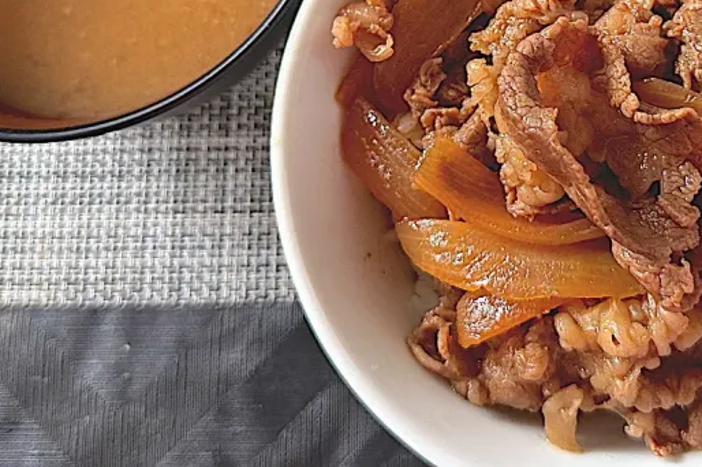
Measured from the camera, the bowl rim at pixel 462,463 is 33.3 centimetres away.
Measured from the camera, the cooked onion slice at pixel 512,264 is 33.8 centimetres away.
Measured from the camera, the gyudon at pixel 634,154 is 33.3 centimetres away.
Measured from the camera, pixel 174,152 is 42.6 centimetres away.
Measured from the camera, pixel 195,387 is 41.7 centimetres away.
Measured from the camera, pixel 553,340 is 34.5 centimetres away.
